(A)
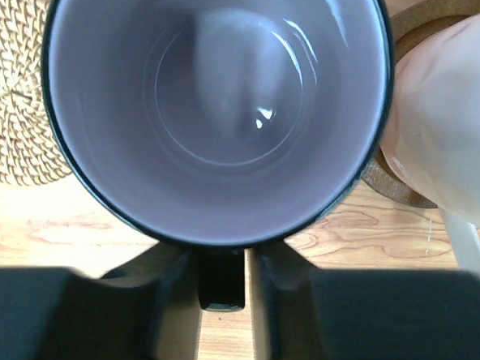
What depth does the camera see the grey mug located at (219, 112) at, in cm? 12.4 cm.
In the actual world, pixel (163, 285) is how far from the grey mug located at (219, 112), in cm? I get 7.6 cm.
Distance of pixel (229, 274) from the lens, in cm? I'd estimate 11.0 cm.
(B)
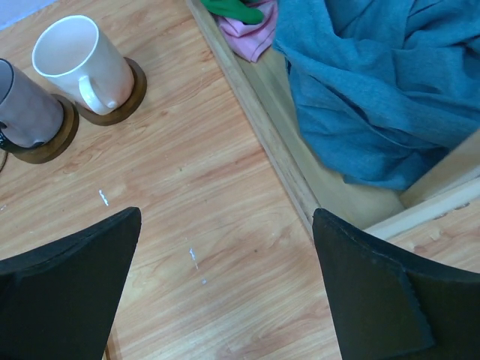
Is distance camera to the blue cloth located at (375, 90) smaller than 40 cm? Yes
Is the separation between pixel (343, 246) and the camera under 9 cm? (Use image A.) No
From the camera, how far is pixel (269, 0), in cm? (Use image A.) Estimated at 10.5 cm.
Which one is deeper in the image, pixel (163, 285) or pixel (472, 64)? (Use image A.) Pixel (472, 64) is deeper.
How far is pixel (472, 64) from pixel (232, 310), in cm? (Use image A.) Around 11.1 cm, point to point.
